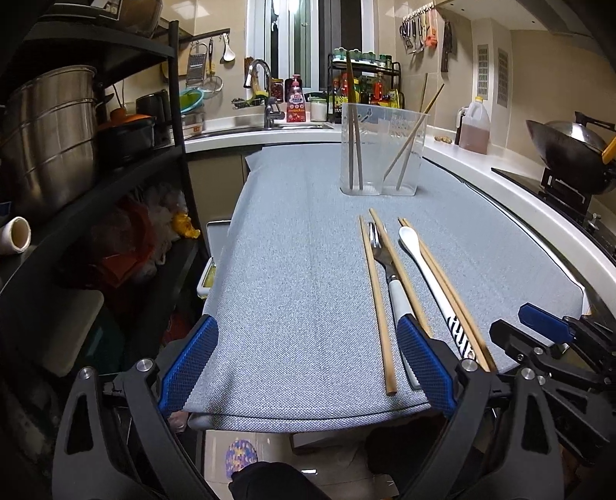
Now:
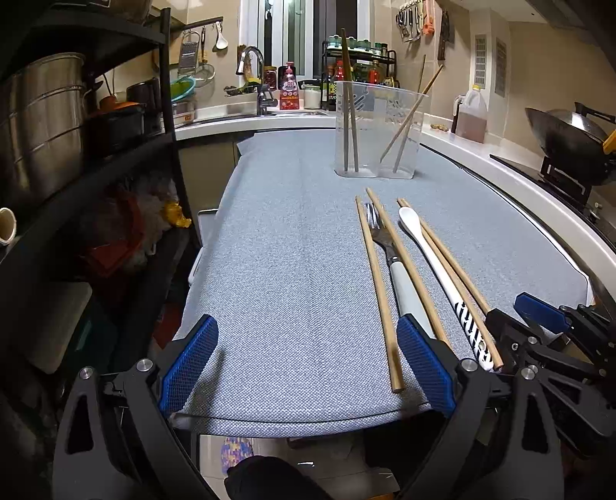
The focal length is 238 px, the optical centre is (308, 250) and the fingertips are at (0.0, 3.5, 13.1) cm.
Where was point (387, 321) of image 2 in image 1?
[384, 334]
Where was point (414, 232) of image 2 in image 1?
[413, 250]
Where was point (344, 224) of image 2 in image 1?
[348, 244]
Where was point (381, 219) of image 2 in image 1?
[382, 238]
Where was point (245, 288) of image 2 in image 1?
[259, 303]
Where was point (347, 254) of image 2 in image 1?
[350, 272]
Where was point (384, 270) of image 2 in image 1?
[383, 287]
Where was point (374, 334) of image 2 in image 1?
[372, 345]
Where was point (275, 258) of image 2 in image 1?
[286, 276]
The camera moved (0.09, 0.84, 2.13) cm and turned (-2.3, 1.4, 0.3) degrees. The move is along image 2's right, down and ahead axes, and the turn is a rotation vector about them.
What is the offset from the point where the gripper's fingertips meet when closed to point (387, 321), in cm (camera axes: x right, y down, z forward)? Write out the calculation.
Match in image 1: (384, 334)
Lens distortion: too large to triangulate
Depth by eye ~ 14.0 cm
Right of the camera ~ 5.0 cm
Down from the camera ~ 4.5 cm
Offset = (right, down, depth) - fingertips = (5.0, 4.5, 14.0) - (0.0, 3.5, 13.1) = (5.0, 1.0, 0.9) cm
Between the fingers? no
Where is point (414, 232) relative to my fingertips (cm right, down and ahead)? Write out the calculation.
Match in image 1: (413, 250)
Lens distortion: small
Corrected for the turn = (413, 250) rotated by (2.3, -1.4, -0.3) degrees = (406, 240)
Parallax in x = 406 - 414 = -8 px, too small to triangulate
Depth by eye ~ 22.2 cm
Right of the camera ~ 10.6 cm
Down from the camera ~ -1.9 cm
Offset = (right, down, depth) - fingertips = (10.6, -1.9, 22.2) - (0.0, 3.5, 13.1) = (10.6, -5.4, 9.1) cm
Between the fingers? no
